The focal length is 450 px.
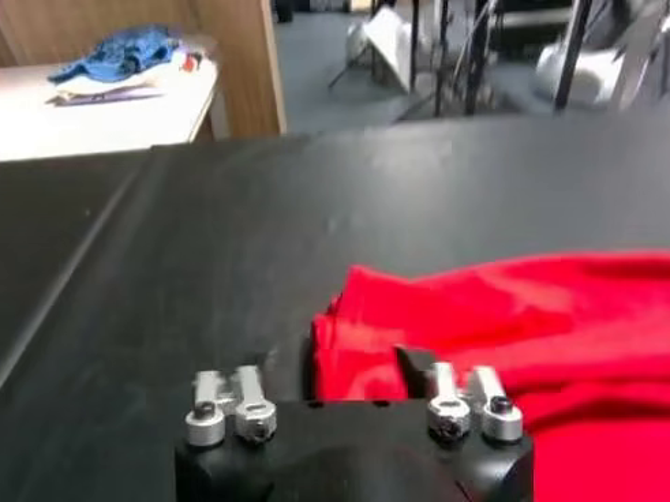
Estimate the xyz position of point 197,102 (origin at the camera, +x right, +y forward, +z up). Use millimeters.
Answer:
(-249, 799, 266)

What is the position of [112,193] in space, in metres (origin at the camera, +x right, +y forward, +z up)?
(-0.258, 0.510, 0.067)

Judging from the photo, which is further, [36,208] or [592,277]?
[36,208]

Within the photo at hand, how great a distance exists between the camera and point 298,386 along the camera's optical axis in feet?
0.952

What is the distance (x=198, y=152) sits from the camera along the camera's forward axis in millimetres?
581

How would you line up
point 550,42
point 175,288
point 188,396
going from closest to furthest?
point 188,396, point 175,288, point 550,42

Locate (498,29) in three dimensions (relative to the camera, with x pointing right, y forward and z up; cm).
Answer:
(128.9, 355.8, 174.6)

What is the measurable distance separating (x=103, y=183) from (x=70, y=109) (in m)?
0.350

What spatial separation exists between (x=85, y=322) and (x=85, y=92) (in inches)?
23.49

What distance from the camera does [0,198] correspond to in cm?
51.4

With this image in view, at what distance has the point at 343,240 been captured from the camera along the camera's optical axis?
1.352ft

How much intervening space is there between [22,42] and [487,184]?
128.0cm

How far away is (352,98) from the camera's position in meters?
3.035

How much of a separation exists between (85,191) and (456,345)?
0.454m

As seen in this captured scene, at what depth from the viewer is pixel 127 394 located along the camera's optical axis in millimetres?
286

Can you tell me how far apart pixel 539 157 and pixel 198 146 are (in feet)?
1.398

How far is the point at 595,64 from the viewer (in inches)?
98.61

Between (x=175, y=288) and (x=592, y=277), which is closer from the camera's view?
(x=592, y=277)

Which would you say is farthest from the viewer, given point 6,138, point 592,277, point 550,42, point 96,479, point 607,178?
point 550,42

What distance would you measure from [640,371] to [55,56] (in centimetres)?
144.5

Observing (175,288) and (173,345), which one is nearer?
(173,345)

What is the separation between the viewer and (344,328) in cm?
29.1

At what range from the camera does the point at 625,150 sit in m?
0.522
